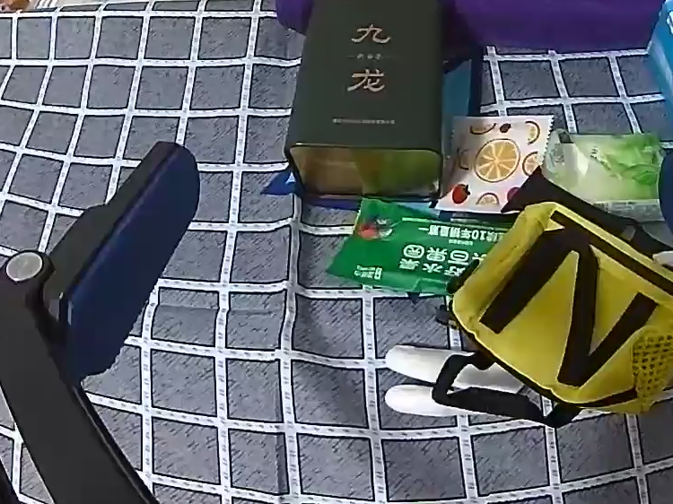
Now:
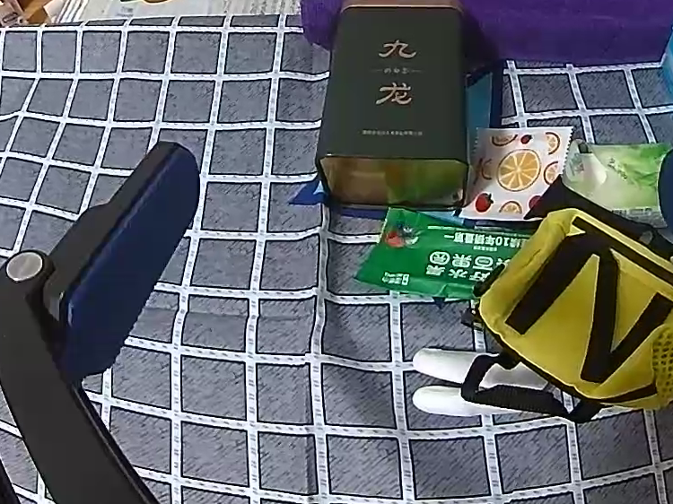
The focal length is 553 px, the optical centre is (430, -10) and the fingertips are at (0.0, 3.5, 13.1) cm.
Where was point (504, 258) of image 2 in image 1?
[479, 252]
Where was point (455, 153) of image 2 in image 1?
[429, 143]
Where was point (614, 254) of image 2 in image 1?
[594, 250]
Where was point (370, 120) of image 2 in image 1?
[341, 108]
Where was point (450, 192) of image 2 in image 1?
[425, 182]
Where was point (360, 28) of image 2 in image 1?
[334, 12]
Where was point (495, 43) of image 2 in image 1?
[475, 28]
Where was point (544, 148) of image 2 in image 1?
[523, 138]
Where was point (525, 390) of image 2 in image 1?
[499, 393]
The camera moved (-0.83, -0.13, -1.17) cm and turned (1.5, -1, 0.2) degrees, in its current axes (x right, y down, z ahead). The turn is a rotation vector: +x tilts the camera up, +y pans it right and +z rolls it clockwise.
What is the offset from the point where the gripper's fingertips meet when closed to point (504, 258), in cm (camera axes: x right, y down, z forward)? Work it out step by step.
Match in image 1: (479, 252)
Lens distortion: too large to triangulate
Depth ≈ 26.7 cm
Right of the camera ≈ 3.9 cm
Down from the camera ≈ 14.2 cm
From the fingertips = (right, down, depth) - fingertips = (3.9, 14.2, 26.7) - (0.0, 3.5, 13.1) = (3.9, 10.7, 13.6) cm
Is that point where the fingertips would close? no
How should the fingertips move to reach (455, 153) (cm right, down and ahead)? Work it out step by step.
Match in image 1: (429, 143)
Lens distortion: small
Without the rotation = (429, 143) rotated by (-1.5, 1, -0.2) degrees = (439, 159)
Shift in x = 439 - 455 = -16 px
Pixels from centre = 439 - 430 = 9 px
Depth = (focal length × move right - pixels from centre × move ahead) / shift = (553 × (-0.83) - 9 × (-1.17)) / (-16) = (-458.99 - (-10.53)) / (-16) = -448.46 / (-16) = 28.0 cm
Right of the camera ≈ 1.3 cm
Down from the camera ≈ 8.5 cm
From the fingertips = (right, down, depth) - fingertips = (1.3, 8.5, 28.0) - (0.0, 3.5, 13.1) = (1.3, 5.0, 14.9) cm
Is that point where the fingertips would close? no
